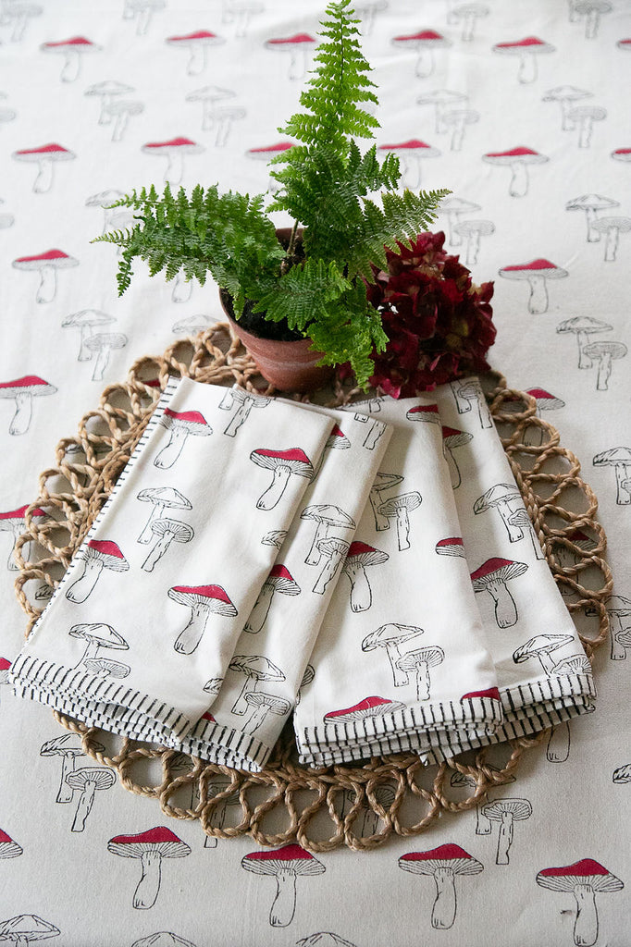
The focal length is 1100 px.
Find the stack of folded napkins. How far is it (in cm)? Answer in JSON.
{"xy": [309, 587], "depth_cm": 70.0}
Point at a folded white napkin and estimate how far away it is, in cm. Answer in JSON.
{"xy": [399, 612], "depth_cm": 69.3}
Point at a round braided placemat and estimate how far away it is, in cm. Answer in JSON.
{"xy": [290, 782], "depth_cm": 67.1}
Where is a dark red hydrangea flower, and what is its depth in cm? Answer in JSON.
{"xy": [429, 319], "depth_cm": 73.3}
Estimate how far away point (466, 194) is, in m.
0.917
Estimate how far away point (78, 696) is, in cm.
67.6
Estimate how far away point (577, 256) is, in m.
0.876
